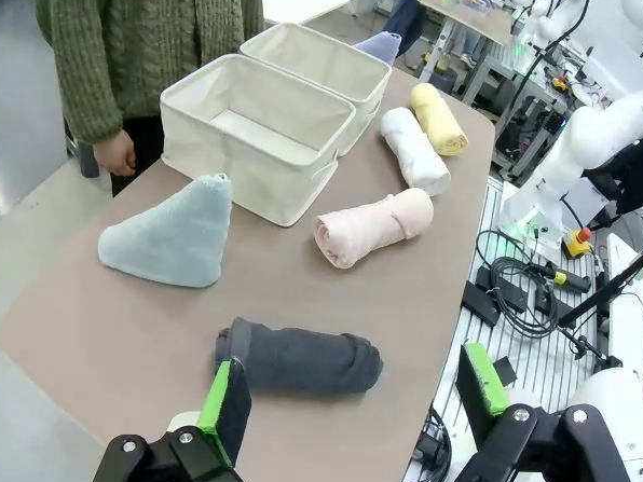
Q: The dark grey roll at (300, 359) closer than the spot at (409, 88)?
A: Yes
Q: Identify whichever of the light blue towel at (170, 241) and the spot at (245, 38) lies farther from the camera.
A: spot at (245, 38)
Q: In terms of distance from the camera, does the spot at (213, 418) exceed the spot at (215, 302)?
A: No
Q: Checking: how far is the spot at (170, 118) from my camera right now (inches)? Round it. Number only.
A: 23
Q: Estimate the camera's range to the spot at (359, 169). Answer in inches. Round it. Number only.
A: 31
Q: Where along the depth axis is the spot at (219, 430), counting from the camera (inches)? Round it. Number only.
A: 4
